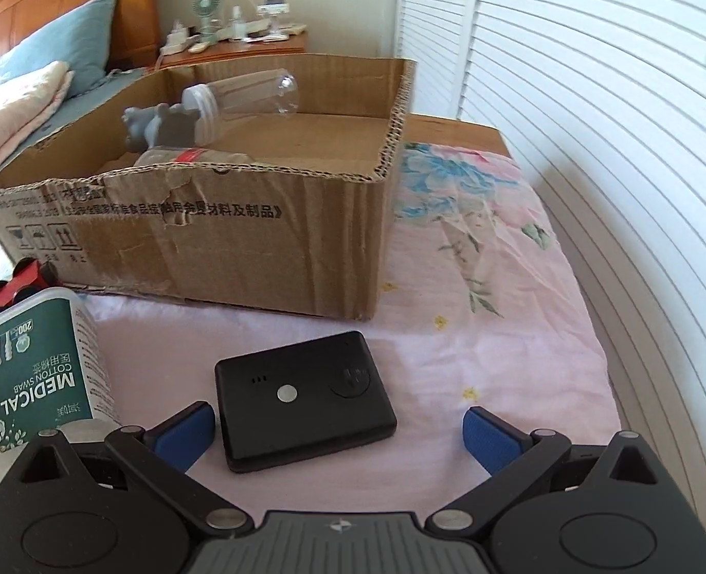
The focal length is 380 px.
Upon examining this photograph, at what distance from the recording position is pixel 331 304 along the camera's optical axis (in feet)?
0.547

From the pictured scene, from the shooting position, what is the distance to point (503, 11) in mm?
439

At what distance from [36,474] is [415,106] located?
1.226m

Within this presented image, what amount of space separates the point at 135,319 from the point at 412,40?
121.5 cm

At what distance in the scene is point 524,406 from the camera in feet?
0.483

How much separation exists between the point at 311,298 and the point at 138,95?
29.0cm

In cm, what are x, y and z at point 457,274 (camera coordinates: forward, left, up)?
(20.5, -5.7, 0.7)

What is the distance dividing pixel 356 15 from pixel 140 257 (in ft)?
4.662

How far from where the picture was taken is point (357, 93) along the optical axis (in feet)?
1.059

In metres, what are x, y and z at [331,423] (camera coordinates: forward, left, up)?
(0.138, 0.008, -0.051)

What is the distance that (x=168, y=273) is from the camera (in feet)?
0.552

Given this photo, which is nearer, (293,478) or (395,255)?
(293,478)

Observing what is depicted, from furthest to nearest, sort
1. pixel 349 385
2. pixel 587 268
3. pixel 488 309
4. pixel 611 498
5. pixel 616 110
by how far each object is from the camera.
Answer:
pixel 587 268 → pixel 616 110 → pixel 488 309 → pixel 349 385 → pixel 611 498

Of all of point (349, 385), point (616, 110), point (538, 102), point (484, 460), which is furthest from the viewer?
point (538, 102)

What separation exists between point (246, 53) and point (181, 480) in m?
1.113

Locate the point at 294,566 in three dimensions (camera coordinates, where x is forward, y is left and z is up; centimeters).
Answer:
(4.1, 0.8, -3.7)

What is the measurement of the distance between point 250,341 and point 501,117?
0.531 metres

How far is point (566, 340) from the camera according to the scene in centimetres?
17.2

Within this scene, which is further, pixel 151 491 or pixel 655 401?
pixel 655 401

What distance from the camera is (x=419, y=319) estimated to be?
18.3 cm

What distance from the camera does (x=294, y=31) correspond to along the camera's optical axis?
1062 millimetres

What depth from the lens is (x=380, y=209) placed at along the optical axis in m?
0.131

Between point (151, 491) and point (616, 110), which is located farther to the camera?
point (616, 110)
